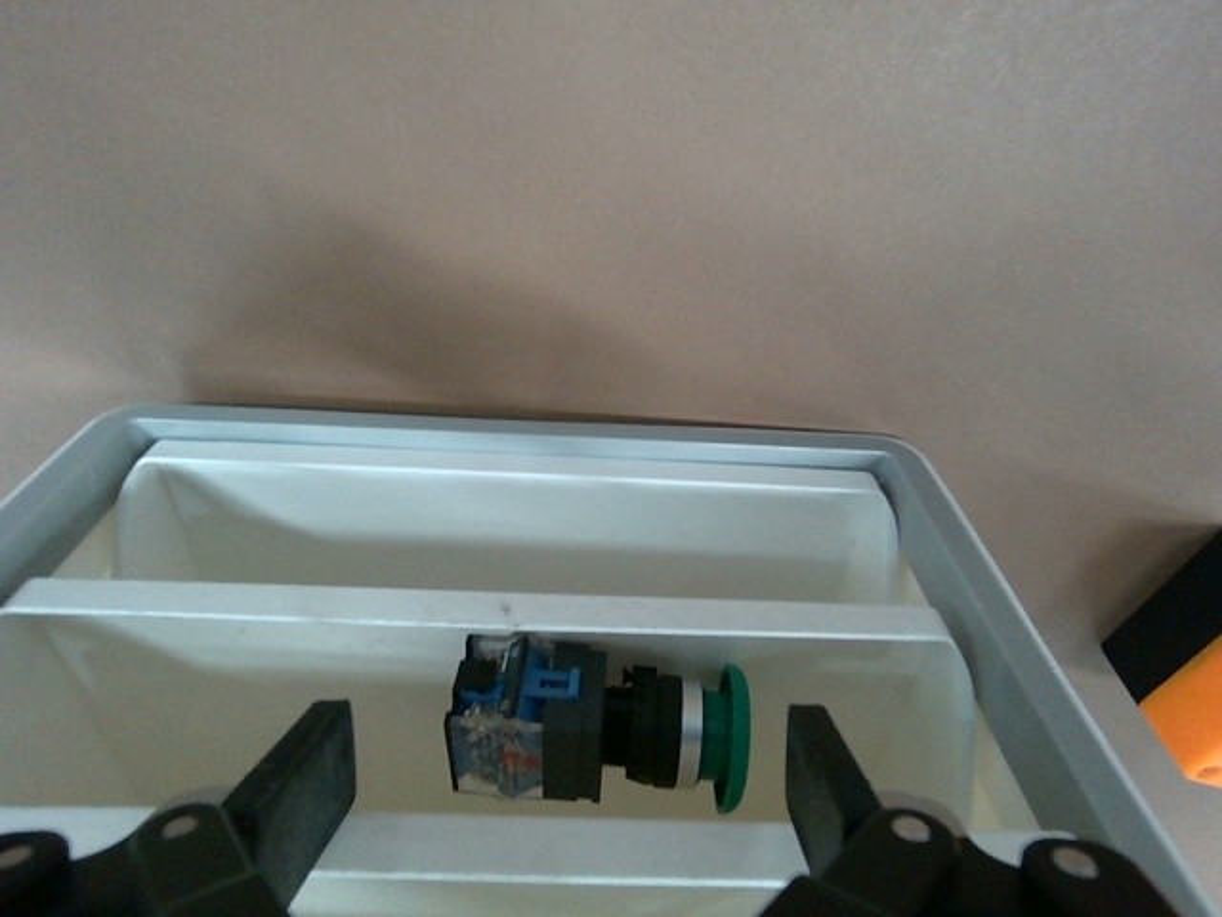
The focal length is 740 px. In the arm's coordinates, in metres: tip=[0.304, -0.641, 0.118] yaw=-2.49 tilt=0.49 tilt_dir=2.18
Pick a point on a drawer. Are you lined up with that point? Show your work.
Drawer: at (518, 574)
Spot straight below the gripper: (570, 746)
Offset right in the picture ≈ -0.028 m
Offset up in the picture ≈ -0.039 m (measured parallel to the ground, though from here the point appears above the landing spot)
Picture right, in the arm's axes = (cos(yaw), sin(yaw)) = (cos(-2.49), sin(-2.49)) = (-0.795, -0.606)
Picture up, in the arm's axes = (-sin(yaw), cos(yaw)) = (0.606, -0.795)
Move = offset right × picture right + offset up × picture up = -0.028 × (-0.795, -0.606) + (-0.039) × (0.606, -0.795) = (-0.001, 0.048) m
New position = tip + move = (0.304, -0.641) + (-0.001, 0.048) = (0.303, -0.593) m
Length of the move = √((-0.001)² + 0.048²) = 0.048 m
Lined up (within 0.02 m)? 0.048 ≥ 0.02, so no
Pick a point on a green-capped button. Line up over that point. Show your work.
Green-capped button: at (600, 728)
Spot straight below the gripper: (570, 746)
Offset right in the picture ≈ 0.005 m
Offset up in the picture ≈ -0.015 m (measured parallel to the ground, though from here the point appears above the landing spot)
Picture right, in the arm's axes = (cos(yaw), sin(yaw)) = (cos(-2.49), sin(-2.49)) = (-0.795, -0.606)
Picture up, in the arm's axes = (-sin(yaw), cos(yaw)) = (0.606, -0.795)
Move = offset right × picture right + offset up × picture up = 0.005 × (-0.795, -0.606) + (-0.015) × (0.606, -0.795) = (-0.013, 0.009) m
New position = tip + move = (0.304, -0.641) + (-0.013, 0.009) = (0.291, -0.632) m
Length of the move = √((-0.013)² + 0.009²) = 0.016 m
Lined up before moving (within 0.02 m)? 0.016 < 0.02, so yes
